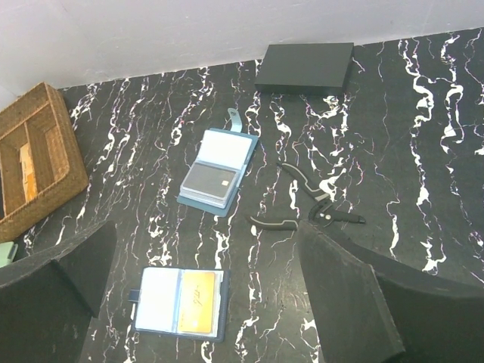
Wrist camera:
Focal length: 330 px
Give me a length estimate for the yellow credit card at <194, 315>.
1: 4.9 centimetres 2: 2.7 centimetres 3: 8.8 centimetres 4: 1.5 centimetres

3: 8.8 centimetres

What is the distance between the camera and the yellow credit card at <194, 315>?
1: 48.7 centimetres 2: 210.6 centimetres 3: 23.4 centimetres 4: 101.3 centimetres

1: 48.7 centimetres

